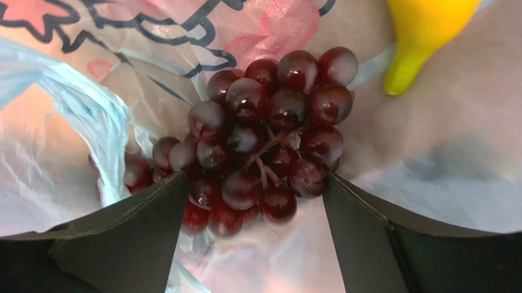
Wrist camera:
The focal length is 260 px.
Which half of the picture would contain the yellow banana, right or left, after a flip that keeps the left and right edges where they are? right
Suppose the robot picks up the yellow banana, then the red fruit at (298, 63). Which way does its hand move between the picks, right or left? left
